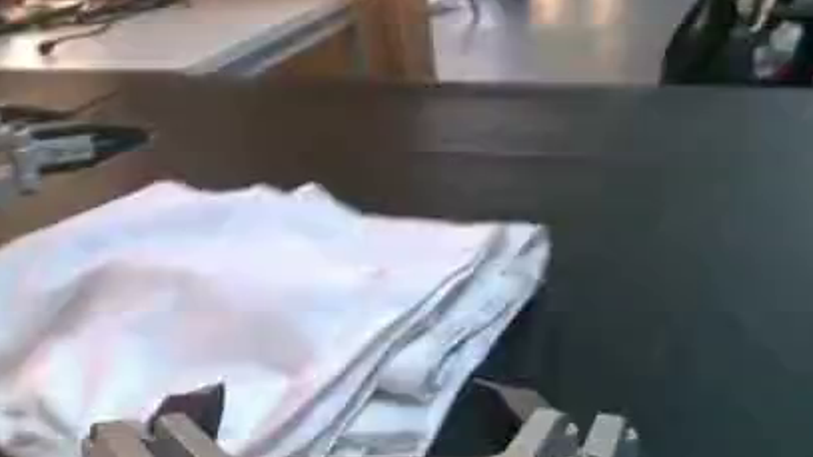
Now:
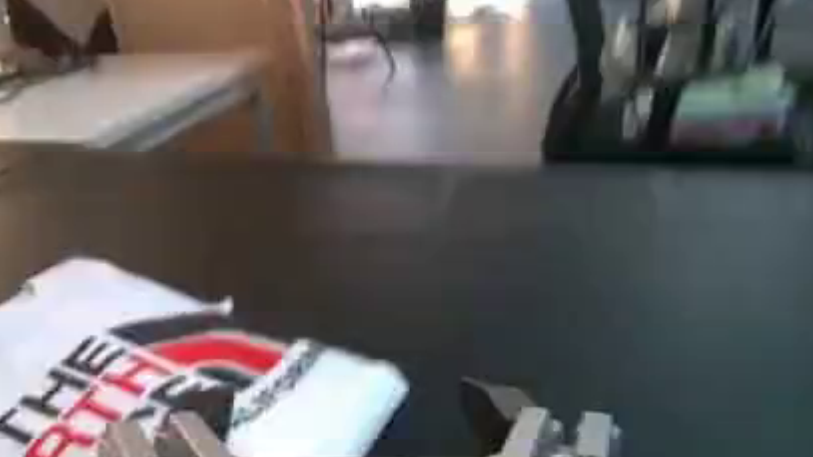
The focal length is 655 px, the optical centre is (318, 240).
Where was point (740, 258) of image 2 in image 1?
out of view
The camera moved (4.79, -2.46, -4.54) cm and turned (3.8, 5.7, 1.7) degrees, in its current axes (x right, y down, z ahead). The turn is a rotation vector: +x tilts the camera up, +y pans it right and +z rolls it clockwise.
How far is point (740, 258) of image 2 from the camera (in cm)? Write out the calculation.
In image 1: out of view, so can't triangulate
Depth by eye ≈ 35.7 cm
